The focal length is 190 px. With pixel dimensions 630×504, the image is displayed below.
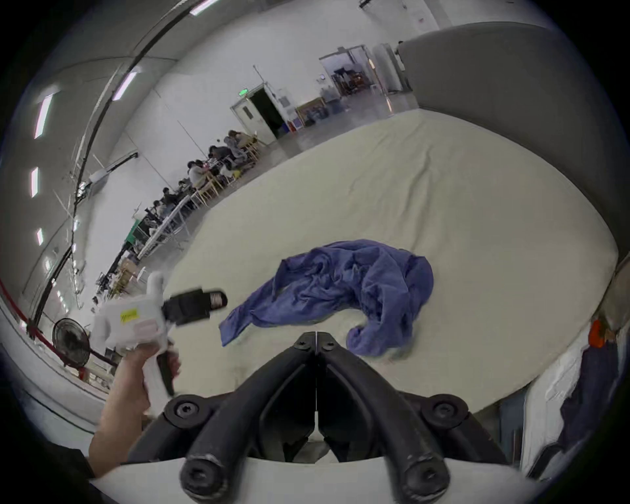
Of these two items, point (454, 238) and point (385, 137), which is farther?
point (385, 137)

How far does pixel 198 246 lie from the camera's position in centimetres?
103.7

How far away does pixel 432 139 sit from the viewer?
0.61 metres

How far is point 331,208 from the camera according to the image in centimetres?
60.6

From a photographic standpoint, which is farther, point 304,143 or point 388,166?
point 304,143

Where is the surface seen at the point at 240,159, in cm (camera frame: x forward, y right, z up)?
(422.2, -193.0, 240.8)

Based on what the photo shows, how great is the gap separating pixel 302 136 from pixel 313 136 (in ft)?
2.78

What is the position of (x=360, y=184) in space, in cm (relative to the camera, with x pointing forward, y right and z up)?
(61.8, 15.9, 23.8)

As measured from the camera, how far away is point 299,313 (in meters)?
0.40

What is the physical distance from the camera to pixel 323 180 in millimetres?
770

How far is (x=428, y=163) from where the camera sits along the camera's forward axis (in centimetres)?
52.3

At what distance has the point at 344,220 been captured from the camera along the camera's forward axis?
1.751 ft

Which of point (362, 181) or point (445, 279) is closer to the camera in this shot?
point (445, 279)

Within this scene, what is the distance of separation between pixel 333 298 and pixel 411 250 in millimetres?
198

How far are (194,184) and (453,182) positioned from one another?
5.32m

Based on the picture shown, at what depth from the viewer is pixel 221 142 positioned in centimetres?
581.8

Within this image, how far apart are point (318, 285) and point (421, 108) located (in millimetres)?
1413

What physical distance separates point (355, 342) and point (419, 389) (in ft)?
0.46

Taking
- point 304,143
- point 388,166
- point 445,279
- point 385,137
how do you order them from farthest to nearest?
point 304,143
point 385,137
point 388,166
point 445,279

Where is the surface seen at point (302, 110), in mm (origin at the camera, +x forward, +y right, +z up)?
(5038, -420, 4735)

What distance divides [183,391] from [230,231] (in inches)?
29.93

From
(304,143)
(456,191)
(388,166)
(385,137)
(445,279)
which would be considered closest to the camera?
(445,279)

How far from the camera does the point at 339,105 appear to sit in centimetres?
465.0
